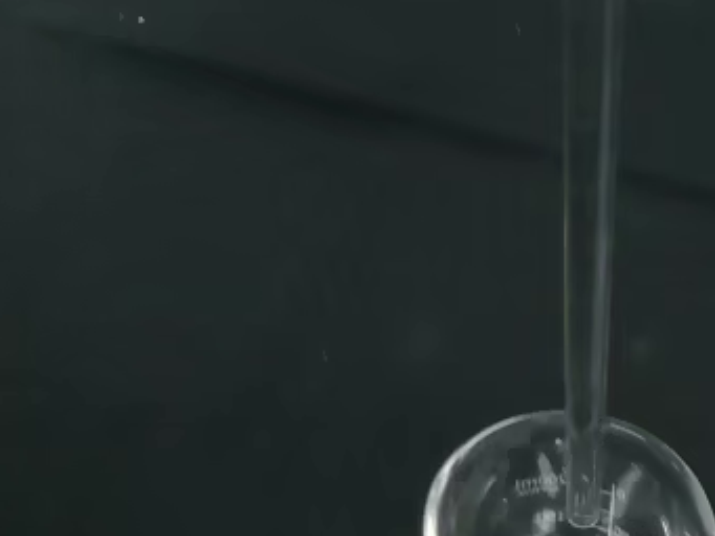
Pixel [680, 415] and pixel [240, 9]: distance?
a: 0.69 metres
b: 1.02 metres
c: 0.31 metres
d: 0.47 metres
c
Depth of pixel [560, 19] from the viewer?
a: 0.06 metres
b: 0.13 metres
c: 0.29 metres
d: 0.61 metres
d
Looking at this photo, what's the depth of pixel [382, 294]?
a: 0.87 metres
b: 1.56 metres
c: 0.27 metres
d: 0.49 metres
d
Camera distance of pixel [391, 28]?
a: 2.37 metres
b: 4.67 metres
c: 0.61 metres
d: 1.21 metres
c
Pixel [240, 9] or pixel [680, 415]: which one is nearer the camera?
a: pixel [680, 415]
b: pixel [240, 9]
a
